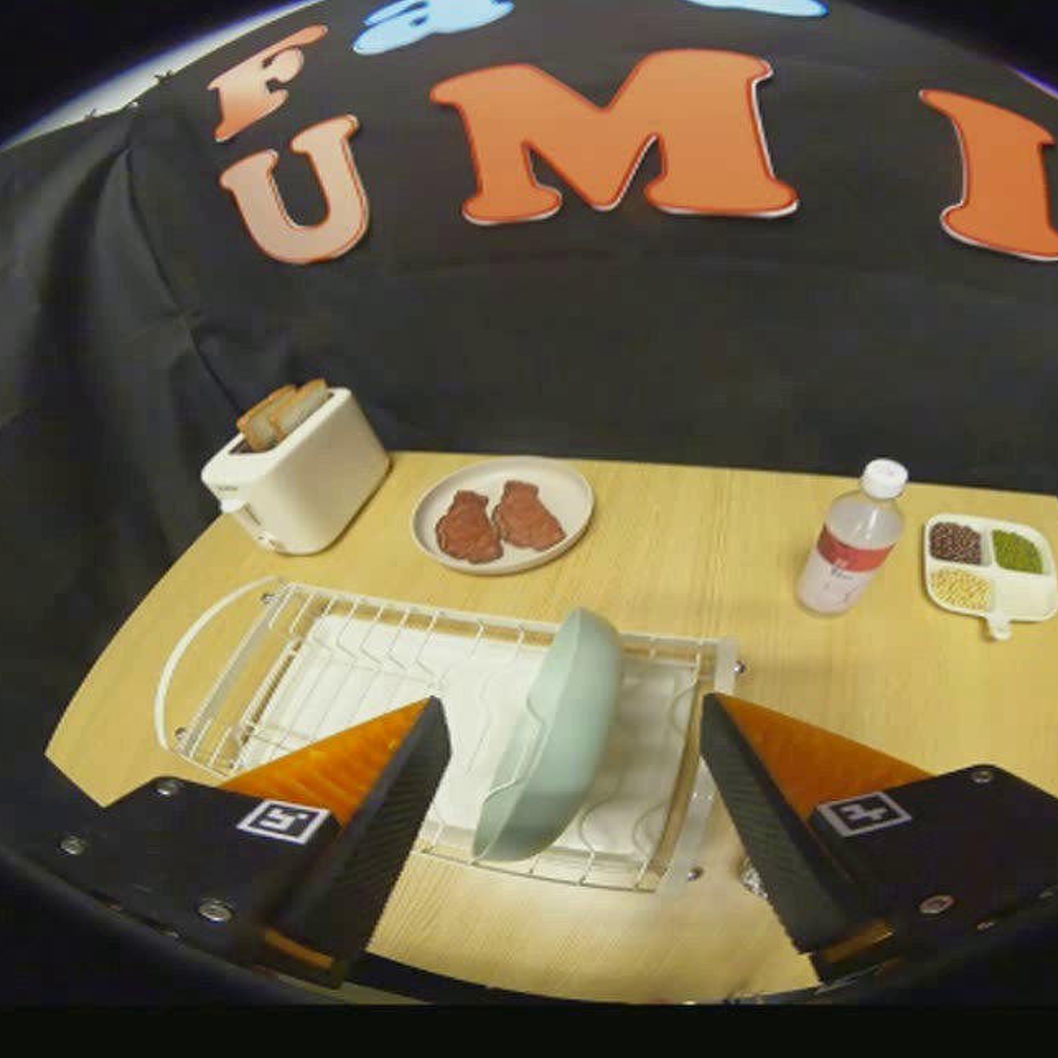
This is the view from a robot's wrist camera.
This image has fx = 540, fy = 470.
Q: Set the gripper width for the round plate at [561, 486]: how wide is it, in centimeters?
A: About 19.7 centimeters.
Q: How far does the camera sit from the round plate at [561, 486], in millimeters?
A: About 584 millimeters.
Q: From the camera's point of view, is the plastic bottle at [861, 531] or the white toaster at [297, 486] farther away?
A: The white toaster.
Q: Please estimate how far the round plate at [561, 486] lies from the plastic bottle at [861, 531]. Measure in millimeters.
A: About 329 millimeters.
